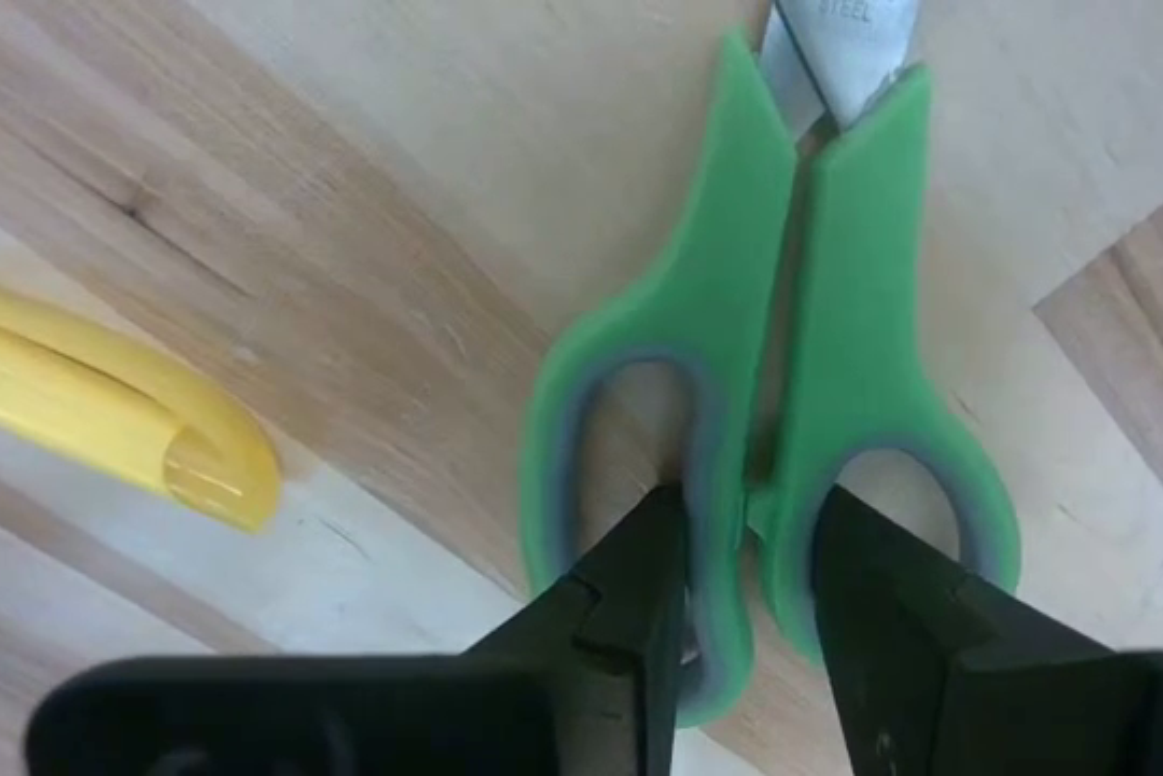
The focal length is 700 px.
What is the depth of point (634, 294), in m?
0.090
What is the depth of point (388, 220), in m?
0.087
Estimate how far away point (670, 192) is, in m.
0.088
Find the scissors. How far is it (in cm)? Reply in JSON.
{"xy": [688, 315], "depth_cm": 8.7}
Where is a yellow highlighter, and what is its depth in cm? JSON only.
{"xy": [85, 391], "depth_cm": 8.8}
